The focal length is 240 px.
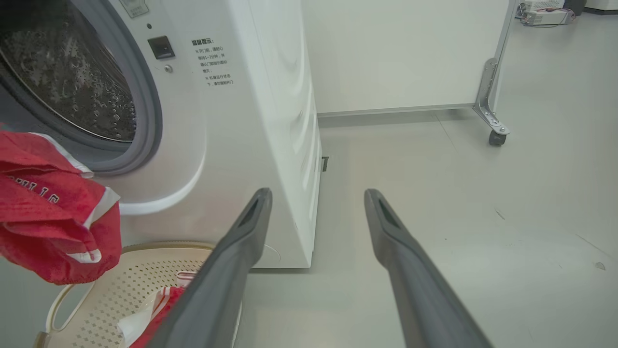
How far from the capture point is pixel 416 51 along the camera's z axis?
0.724 metres

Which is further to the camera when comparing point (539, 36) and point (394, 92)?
point (539, 36)

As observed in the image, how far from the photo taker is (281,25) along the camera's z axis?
0.356 meters

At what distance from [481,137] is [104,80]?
1.091 meters

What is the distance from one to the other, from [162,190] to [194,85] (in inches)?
7.88

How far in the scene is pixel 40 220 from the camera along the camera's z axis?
0.227 m

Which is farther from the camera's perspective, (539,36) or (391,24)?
(539,36)

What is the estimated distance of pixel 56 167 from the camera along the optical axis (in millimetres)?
257

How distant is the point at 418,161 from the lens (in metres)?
0.725

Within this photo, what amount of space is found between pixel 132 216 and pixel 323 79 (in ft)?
2.266

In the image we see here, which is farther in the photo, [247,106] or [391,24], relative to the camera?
[391,24]

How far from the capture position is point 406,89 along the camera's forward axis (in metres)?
0.799

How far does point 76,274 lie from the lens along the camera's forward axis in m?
0.261

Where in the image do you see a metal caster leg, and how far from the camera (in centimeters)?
[496,132], 70.0 centimeters

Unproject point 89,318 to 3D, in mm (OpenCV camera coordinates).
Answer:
(-378, 222, 395)

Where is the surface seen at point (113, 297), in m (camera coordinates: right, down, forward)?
(-0.369, 0.202, 0.440)

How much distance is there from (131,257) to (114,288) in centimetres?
6.6

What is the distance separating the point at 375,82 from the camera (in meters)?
0.799
